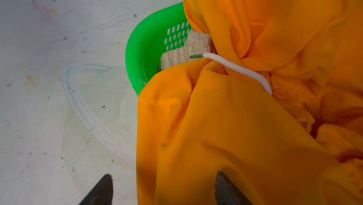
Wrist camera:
L/R offset to the white drawstring at 238,69 from the tips?
[a] 7.0 centimeters to the left [b] 7.0 centimeters to the right
b
Please tell me how far I should go up or down in the gripper's own frame to center on the white drawstring at 238,69.
[a] 4.8 centimeters down [b] 4.8 centimeters up
b
